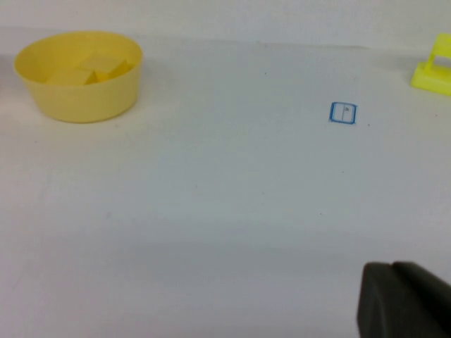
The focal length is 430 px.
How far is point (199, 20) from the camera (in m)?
0.588
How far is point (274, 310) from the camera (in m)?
0.288
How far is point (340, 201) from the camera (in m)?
0.366
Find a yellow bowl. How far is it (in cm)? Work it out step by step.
Location: (81, 102)
Edges: (20, 77), (139, 77)
Size in pixels = 139 − 20 = 119 px
Real size ≈ 11.4 cm
Depth = focal length × real size / size in pixels = 430 × 11.4 / 119 = 41.2 cm
